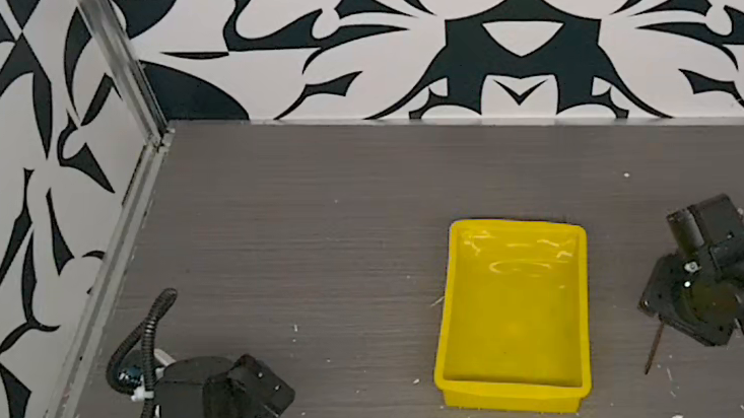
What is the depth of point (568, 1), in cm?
111.6
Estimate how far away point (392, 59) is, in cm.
118.9
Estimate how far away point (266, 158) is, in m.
1.26
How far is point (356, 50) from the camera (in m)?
1.18
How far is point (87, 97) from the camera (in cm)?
110.4
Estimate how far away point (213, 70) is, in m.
1.20
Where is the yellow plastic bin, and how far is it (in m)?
(512, 336), 0.992 m
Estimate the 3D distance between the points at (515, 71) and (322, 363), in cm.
54.1
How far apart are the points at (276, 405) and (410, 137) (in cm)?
58.9
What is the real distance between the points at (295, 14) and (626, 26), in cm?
48.9
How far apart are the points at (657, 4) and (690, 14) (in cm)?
5.3
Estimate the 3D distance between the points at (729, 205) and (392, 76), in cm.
64.7
